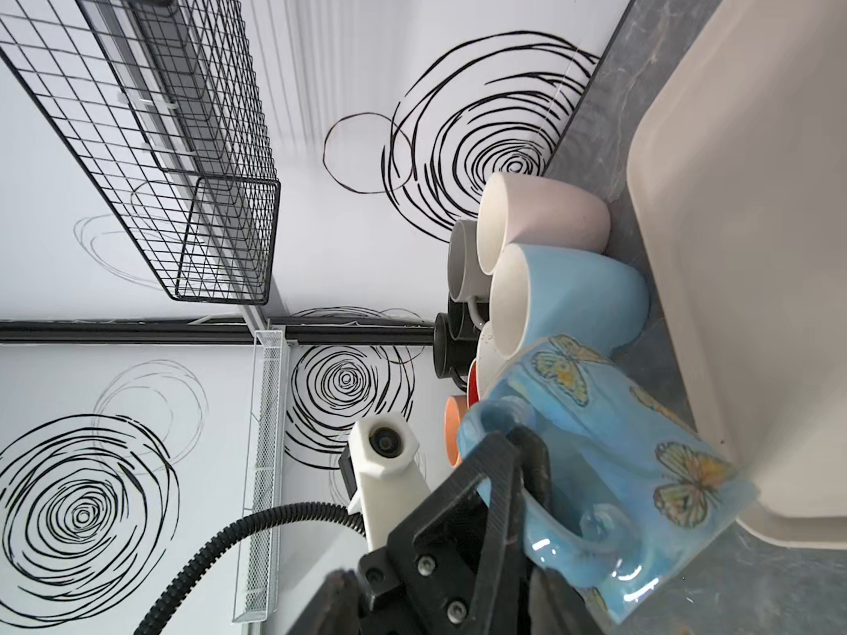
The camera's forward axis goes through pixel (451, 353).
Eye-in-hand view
[request] vector from the fingertips to the light blue mug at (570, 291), camera axes (x right, y down, z forward), in cm?
[reply] [8.9, -9.4, 18.5]
